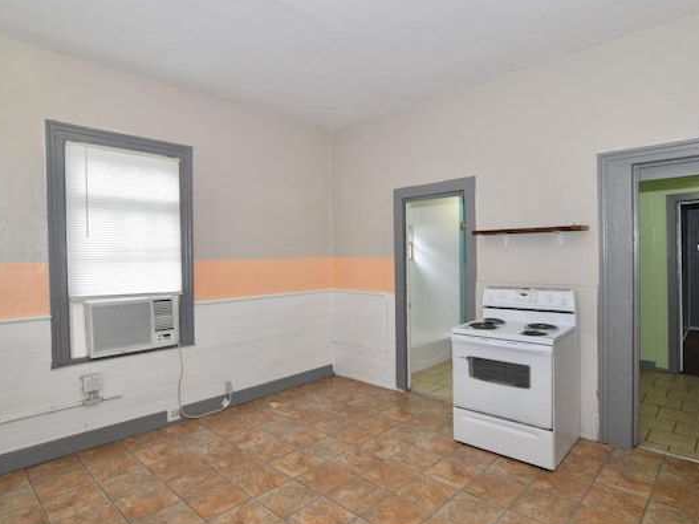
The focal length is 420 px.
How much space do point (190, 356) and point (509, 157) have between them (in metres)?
3.18

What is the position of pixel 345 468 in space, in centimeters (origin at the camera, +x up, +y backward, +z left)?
(-136, -275, 2)

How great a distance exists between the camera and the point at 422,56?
3136 millimetres

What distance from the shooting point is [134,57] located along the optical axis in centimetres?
316

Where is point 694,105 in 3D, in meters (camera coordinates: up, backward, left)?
(0.98, -2.56, -2.17)

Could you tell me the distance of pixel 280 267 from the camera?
439cm

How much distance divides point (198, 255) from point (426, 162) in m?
2.26

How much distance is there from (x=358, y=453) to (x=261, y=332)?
1.69 metres

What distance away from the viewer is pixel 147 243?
3.44 m

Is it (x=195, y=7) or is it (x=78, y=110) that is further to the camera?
(x=78, y=110)

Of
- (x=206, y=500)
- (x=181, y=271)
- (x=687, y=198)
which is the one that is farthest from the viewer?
(x=687, y=198)

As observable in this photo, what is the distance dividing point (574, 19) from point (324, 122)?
2659 millimetres

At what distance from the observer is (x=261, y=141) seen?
14.0 ft

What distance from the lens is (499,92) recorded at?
346 centimetres

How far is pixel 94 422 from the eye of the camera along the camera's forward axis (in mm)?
3178

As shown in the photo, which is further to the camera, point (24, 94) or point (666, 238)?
point (666, 238)

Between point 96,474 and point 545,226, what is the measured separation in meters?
3.59

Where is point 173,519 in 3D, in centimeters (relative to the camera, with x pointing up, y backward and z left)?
(-138, -228, 94)

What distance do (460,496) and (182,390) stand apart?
7.99 ft

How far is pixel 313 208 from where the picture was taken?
4.75m

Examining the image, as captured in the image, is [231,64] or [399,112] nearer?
[231,64]

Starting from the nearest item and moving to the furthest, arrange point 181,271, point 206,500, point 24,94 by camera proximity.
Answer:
point 206,500
point 24,94
point 181,271

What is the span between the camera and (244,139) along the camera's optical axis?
4.13 m
